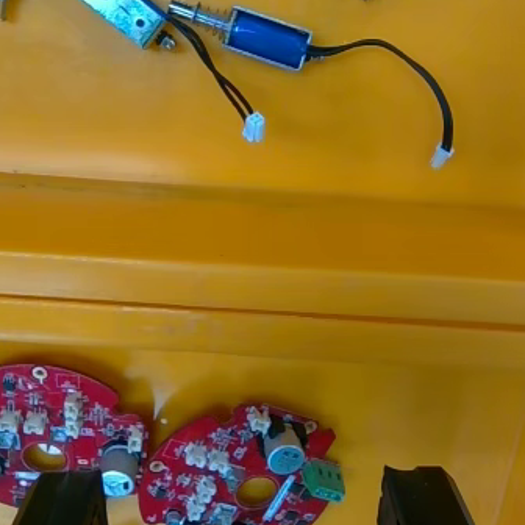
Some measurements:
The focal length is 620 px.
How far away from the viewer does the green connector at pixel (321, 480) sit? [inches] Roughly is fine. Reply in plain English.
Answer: It's roughly 11 inches from the lens.
